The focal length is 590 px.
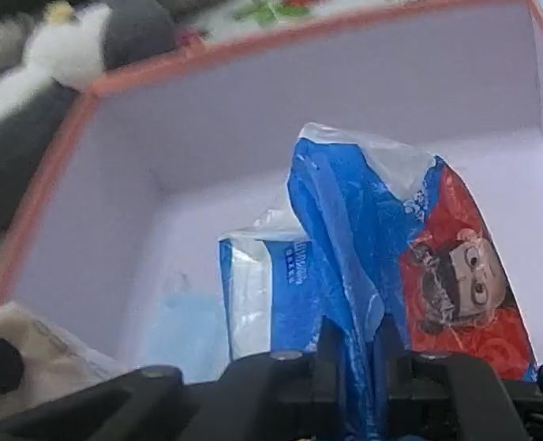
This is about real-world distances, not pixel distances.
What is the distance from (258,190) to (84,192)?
0.422 ft

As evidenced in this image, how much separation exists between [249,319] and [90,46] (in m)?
0.40

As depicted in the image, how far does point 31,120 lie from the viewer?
1.540ft

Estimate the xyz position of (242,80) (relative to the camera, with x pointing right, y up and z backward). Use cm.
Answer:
(-2.0, 9.2, -37.7)

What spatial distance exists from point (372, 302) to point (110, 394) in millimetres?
75

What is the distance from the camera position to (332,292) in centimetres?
15.0

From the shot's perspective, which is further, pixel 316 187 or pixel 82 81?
pixel 82 81

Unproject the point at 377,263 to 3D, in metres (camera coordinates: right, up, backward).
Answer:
(0.028, -0.012, -0.155)

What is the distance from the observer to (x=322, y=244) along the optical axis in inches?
6.20

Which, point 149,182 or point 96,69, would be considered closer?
point 149,182

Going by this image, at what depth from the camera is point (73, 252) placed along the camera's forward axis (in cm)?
36.0

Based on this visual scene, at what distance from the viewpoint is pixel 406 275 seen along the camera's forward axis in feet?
0.51

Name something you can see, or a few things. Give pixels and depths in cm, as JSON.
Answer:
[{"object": "box", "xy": [487, 62], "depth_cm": 33.8}]

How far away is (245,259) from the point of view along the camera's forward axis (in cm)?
20.0

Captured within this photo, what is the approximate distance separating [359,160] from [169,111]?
25.2 centimetres

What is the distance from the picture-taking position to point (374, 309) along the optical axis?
0.15 meters

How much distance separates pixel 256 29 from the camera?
59.5 centimetres

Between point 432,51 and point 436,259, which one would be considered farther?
point 432,51
